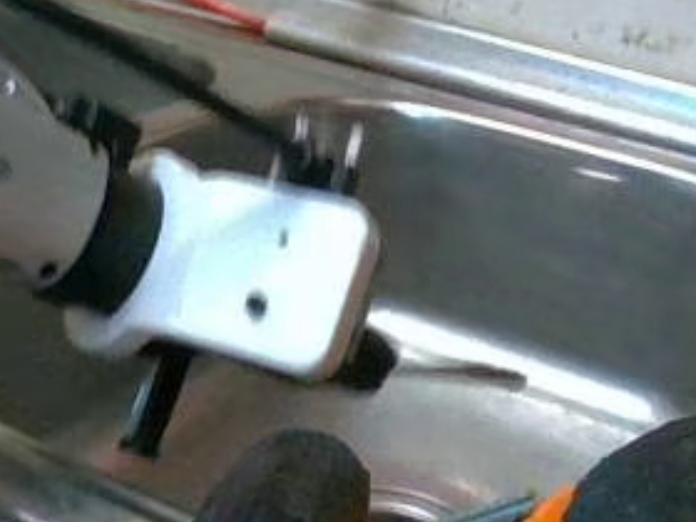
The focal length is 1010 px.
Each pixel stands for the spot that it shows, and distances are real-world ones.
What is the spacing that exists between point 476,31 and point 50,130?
43.9 centimetres

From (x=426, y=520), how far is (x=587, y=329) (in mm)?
158

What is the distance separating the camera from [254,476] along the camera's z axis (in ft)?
0.296

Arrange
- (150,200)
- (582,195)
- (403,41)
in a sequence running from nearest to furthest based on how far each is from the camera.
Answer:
(150,200) → (582,195) → (403,41)

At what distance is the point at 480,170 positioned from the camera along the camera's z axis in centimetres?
59.5

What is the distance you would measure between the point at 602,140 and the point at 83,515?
407 millimetres

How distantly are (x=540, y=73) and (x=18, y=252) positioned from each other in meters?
0.427

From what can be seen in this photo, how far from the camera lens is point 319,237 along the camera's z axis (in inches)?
11.31

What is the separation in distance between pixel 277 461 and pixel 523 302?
1.710 ft

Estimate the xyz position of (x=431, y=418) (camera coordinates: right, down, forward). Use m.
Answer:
(0.049, 0.093, 0.583)

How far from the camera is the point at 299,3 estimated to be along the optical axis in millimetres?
724

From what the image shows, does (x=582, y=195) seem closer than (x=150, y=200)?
No

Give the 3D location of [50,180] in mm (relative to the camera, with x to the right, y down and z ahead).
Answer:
(-84, -22, 290)

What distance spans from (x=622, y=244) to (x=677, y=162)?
0.053 m

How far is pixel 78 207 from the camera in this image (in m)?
0.296

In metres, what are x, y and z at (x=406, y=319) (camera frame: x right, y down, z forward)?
(0.037, 0.038, 0.638)

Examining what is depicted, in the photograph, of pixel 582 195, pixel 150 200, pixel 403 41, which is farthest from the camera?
pixel 403 41

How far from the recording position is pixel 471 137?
59.4 cm

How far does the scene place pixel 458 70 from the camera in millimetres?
651

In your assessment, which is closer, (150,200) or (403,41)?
(150,200)

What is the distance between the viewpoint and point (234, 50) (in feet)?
2.229

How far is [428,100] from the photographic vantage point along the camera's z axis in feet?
2.013
